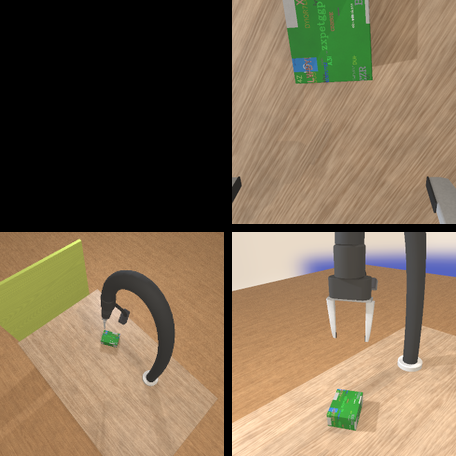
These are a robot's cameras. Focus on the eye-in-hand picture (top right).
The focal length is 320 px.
The z-distance from the camera to the box at [329, 40] is thirty-one centimetres.
Checking pixel [272, 202] against pixel [304, 45], the farther from the camera turns out to be pixel [272, 202].
Between pixel [331, 46] and pixel [284, 119], the one that comes first in depth is pixel [331, 46].
Pixel [455, 33] appears at a camera distance of thirty-four centimetres.
As the crow flies, pixel [284, 119] to the box at [329, 40] is fourteen centimetres.
The camera sees pixel [398, 77] at a depth of thirty-seven centimetres.
